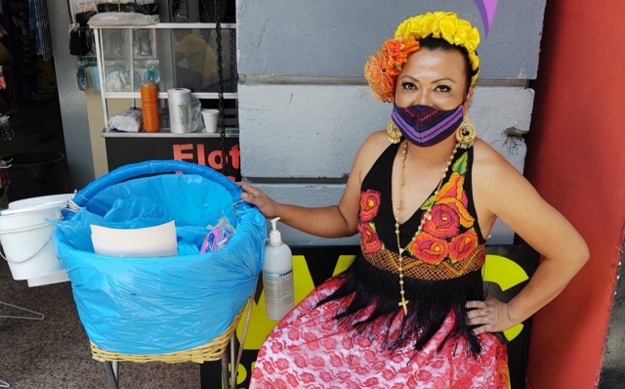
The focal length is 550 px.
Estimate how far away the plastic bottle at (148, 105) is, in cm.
308.6
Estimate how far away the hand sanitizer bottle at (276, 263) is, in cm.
186.0
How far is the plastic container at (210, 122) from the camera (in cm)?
296.9
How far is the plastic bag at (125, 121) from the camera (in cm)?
306.4
